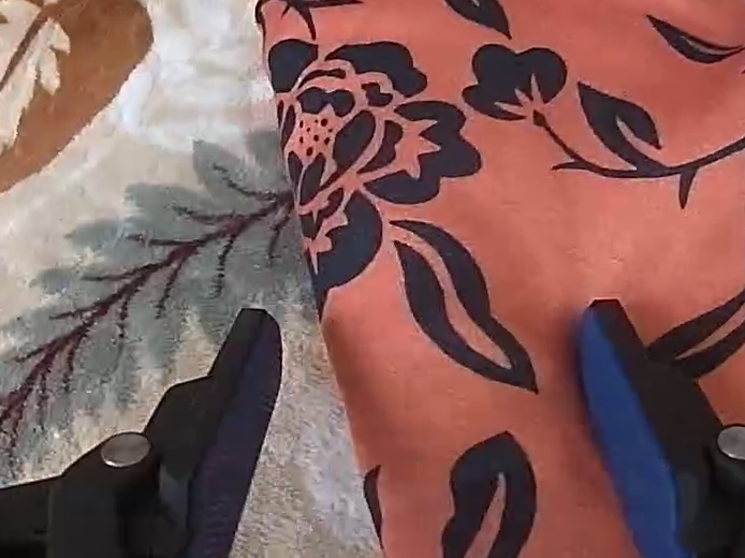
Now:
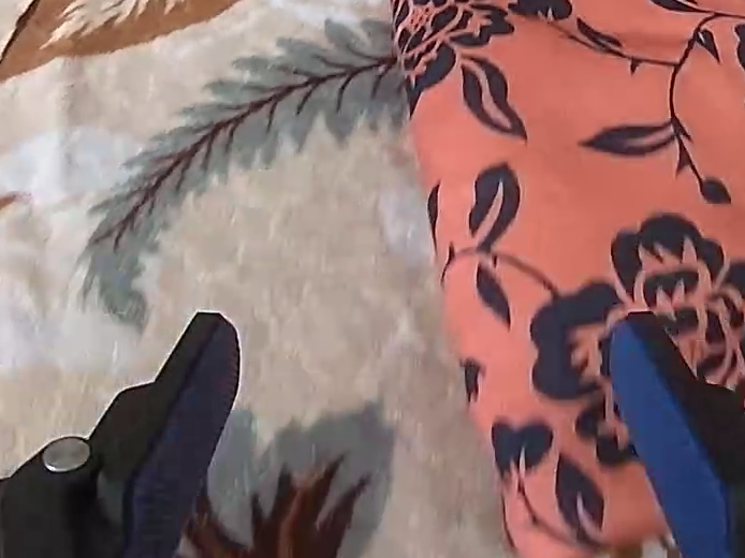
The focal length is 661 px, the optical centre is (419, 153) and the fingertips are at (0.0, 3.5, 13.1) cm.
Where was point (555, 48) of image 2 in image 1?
[552, 184]
